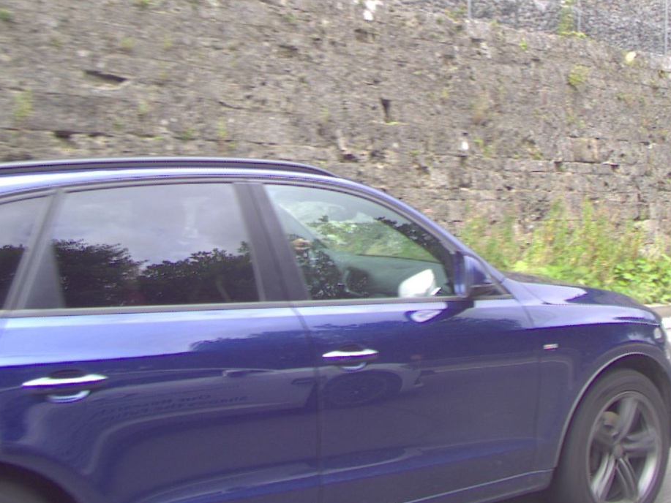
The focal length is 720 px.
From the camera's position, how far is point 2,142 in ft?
21.2

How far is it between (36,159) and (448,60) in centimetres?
557

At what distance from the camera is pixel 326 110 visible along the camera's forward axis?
27.4 ft

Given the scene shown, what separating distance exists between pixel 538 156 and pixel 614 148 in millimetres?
1758

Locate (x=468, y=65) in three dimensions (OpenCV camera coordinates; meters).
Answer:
(1.84, -2.47, 9.84)

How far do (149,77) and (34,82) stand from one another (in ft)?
3.66

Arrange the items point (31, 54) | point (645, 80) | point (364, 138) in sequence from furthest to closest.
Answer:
point (645, 80) → point (364, 138) → point (31, 54)

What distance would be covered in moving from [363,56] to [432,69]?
111 centimetres

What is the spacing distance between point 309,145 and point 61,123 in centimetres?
270

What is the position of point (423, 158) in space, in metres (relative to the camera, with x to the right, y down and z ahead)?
(1.11, -1.14, 9.04)

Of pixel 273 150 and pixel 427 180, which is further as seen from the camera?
pixel 427 180

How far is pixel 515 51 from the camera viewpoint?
411 inches

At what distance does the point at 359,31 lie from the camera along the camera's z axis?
8934mm

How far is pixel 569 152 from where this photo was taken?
10.7 meters

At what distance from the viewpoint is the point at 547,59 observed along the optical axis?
10.8m

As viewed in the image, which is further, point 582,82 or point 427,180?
point 582,82

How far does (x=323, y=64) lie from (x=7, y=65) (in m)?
3.54

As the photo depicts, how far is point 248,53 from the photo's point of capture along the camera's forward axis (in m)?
7.97

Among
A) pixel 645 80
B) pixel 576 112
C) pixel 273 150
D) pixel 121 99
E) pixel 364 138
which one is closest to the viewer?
pixel 121 99

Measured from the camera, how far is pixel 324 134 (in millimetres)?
8283

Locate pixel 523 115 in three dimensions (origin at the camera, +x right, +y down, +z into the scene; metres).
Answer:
(2.69, -1.87, 10.26)

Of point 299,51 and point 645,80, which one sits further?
point 645,80

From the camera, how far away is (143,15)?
7.39m
